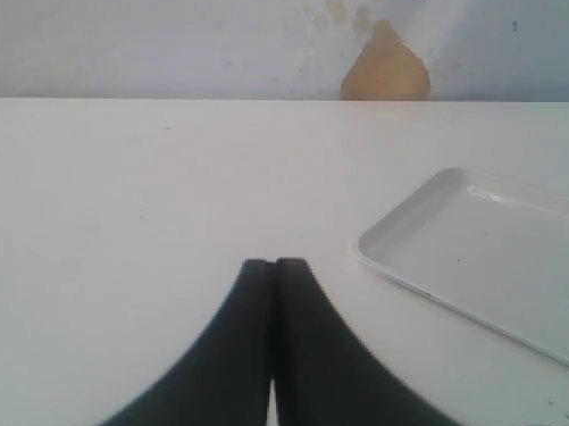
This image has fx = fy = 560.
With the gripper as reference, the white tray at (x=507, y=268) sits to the right.
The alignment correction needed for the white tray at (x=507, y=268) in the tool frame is 18 centimeters right and 16 centimeters down.
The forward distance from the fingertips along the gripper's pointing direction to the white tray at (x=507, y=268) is 26 centimeters.
